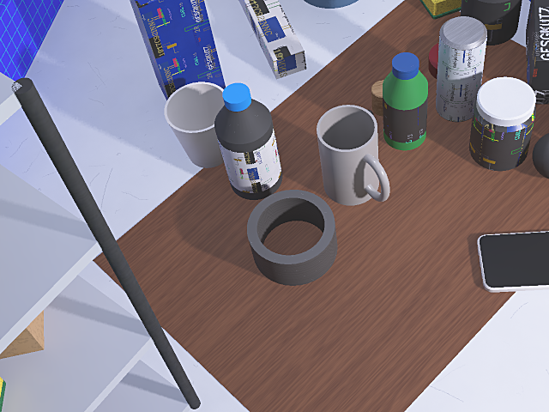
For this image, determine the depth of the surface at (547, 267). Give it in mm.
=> About 911 mm.
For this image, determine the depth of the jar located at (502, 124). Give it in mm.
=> About 926 mm.
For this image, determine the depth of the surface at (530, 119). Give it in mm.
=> About 935 mm.
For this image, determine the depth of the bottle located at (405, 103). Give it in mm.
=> About 961 mm.
